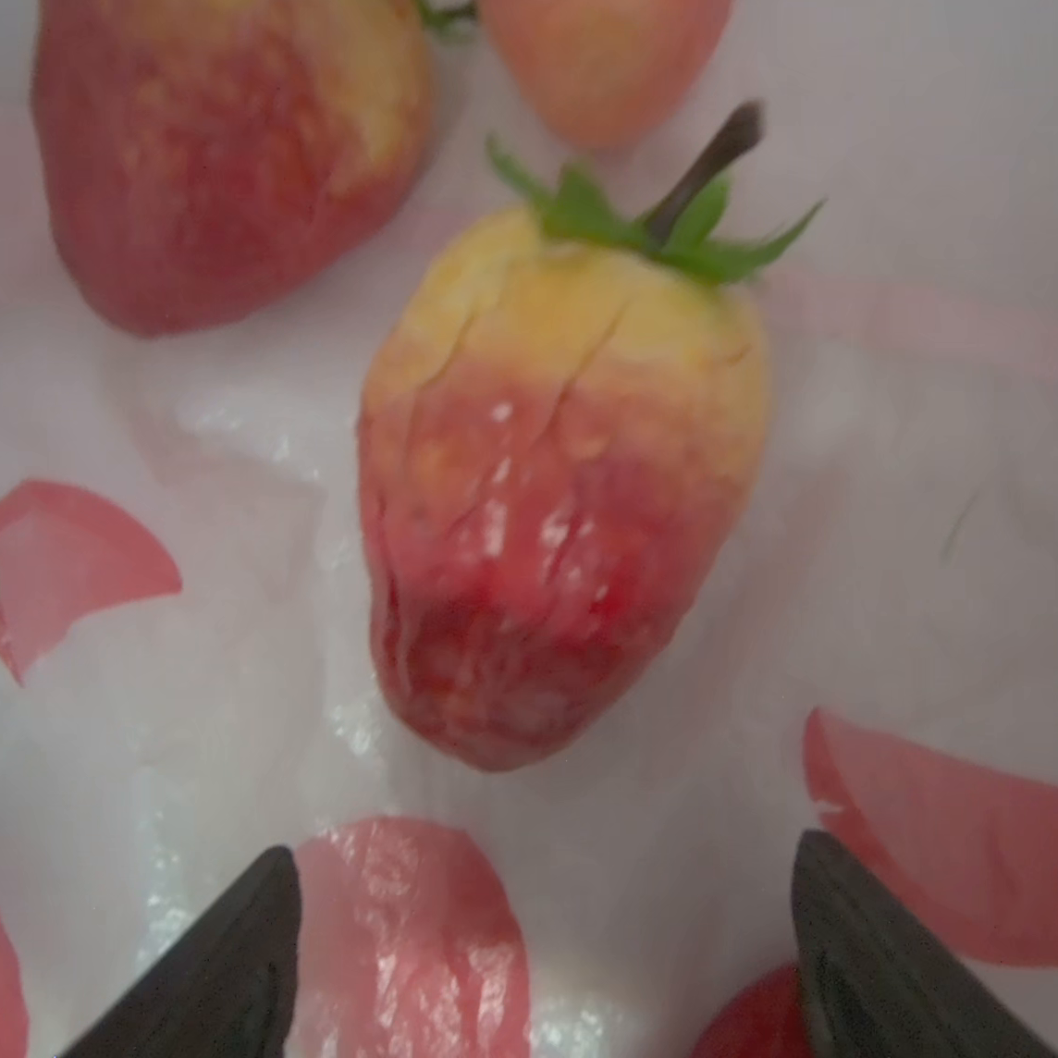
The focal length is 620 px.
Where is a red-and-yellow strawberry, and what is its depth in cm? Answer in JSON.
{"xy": [561, 485], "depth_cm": 6.6}
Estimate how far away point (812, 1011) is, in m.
0.08
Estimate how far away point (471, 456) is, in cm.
6.8
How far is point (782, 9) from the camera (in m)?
0.11
